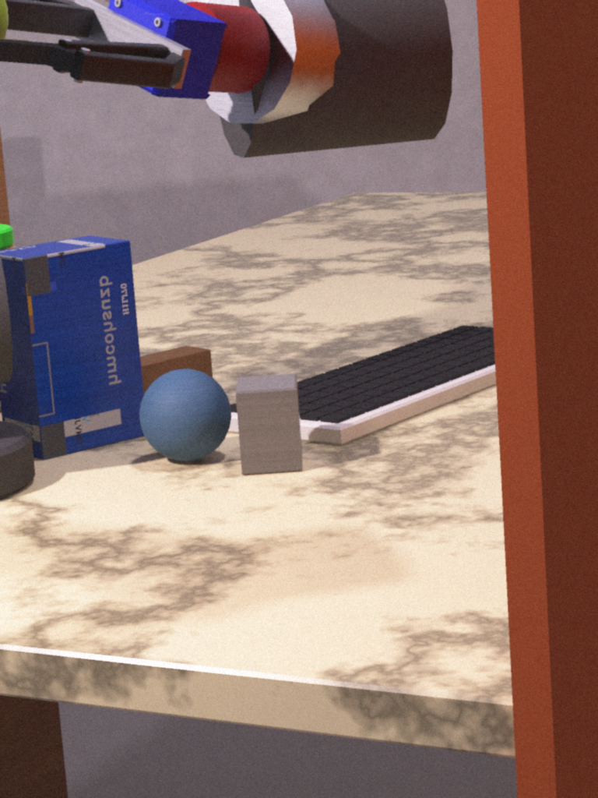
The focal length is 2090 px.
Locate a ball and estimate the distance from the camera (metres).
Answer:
(185, 414), 1.487 metres

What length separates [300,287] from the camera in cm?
223.2

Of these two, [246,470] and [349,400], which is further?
[349,400]

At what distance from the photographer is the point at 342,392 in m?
1.634

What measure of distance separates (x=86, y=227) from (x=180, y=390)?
11.799 feet

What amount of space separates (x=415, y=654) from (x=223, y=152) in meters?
4.039

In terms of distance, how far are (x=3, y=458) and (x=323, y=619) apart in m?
0.377

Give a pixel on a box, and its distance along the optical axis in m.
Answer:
(72,344), 1.559 m

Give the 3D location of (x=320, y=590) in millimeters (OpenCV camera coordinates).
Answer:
(12, 110, 1203)

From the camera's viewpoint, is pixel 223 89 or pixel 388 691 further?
pixel 223 89

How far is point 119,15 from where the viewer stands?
1.122 metres

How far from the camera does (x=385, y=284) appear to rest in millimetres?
2219

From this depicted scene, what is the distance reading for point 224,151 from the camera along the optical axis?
5.052 meters

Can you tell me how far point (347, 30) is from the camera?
1.181m

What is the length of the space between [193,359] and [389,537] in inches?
15.49

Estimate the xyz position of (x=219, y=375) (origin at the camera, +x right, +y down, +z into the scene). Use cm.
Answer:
(-6.9, -2.1, 181.6)

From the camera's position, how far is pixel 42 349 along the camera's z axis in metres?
1.543

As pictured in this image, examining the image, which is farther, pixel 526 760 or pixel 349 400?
pixel 349 400

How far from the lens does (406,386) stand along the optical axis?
64.47 inches
